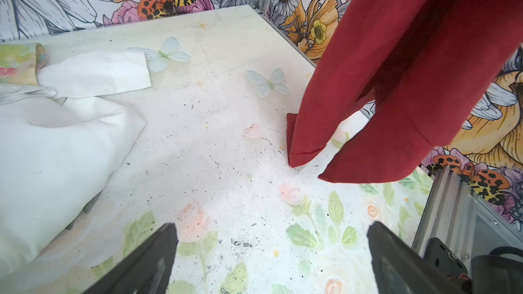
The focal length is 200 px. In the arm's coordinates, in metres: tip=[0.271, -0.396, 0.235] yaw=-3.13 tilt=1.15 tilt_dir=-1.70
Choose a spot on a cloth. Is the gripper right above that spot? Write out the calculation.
Cloth: at (67, 144)
Spot straight below the gripper: (224, 269)
Gap right in the picture ≈ -0.202 m
Gap up in the picture ≈ 0.108 m
Picture right, in the arm's axes = (cos(yaw), sin(yaw)) = (cos(-3.13), sin(-3.13)) = (-1.000, -0.012)
Picture up, in the arm's axes = (-sin(yaw), cos(yaw)) = (0.012, -1.000)
Move = gap right * picture right + gap up * picture up = -0.202 * (-1.000, -0.012) + 0.108 * (0.012, -1.000) = (0.203, -0.106) m
Target = tip + move = (0.271, -0.396) + (0.203, -0.106) = (0.474, -0.502) m
Distance to move = sqrt(0.203^2 + (-0.106)^2) = 0.229 m
Lined up (within 0.02 m)? 0.229 >= 0.02, so no
